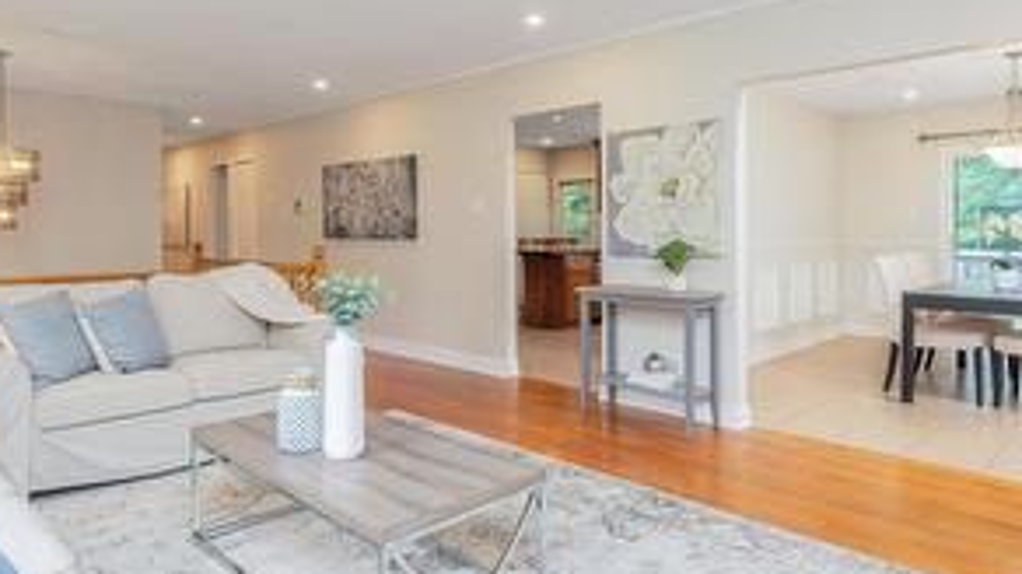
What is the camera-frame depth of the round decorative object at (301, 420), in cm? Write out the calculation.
Edge pixels: (297, 374), (299, 454)
True size parallel to the image plane ≈ 26.5 cm
Size in the image = √((299 - 297)² + (454 - 374)²) = 80 px
Focal length ≈ 730 px
Distance = focal length × true size / size in the image = 730 × 26.5 / 80 = 241.8 cm
